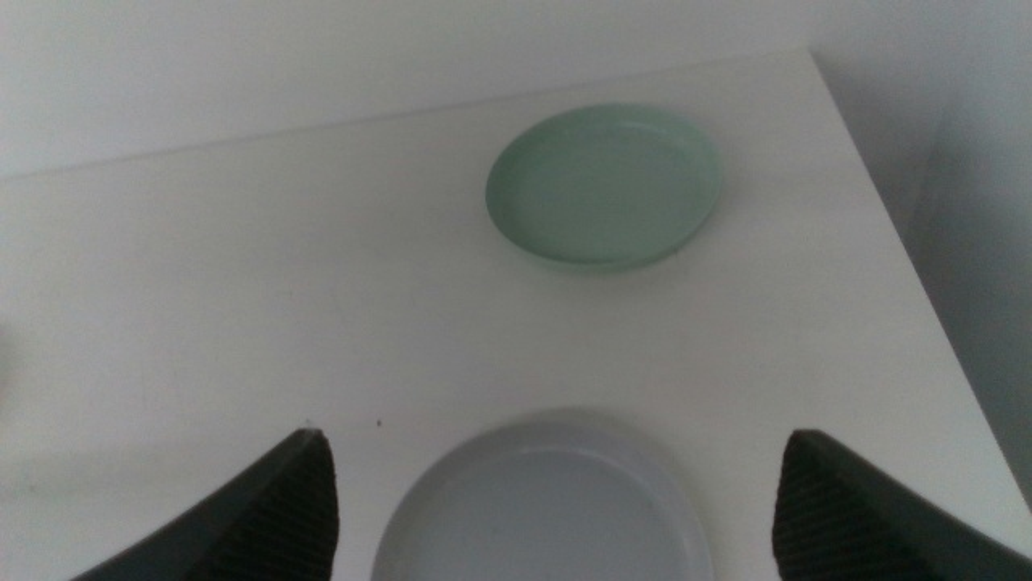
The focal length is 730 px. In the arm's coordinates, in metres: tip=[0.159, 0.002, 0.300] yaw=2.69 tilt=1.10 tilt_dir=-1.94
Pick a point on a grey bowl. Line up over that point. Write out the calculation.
Grey bowl: at (542, 504)
Where the gripper would land: below the picture
Gap right in the picture ~ -0.038 m
Gap up in the picture ~ 0.138 m
Picture right, in the arm's axes = (cos(yaw), sin(yaw)) = (cos(2.69), sin(2.69)) = (-0.900, 0.436)
Picture up, in the arm's axes = (-sin(yaw), cos(yaw)) = (-0.436, -0.900)
Move = gap right * picture right + gap up * picture up = -0.038 * (-0.900, 0.436) + 0.138 * (-0.436, -0.900) = (-0.026, -0.141) m
Target = tip + move = (0.159, 0.002) + (-0.026, -0.141) = (0.133, -0.139) m
Distance to move = sqrt((-0.026)**2 + (-0.141)**2) = 0.143 m
Lined up before moving (within 0.02 m)? 0.143 >= 0.02, so no
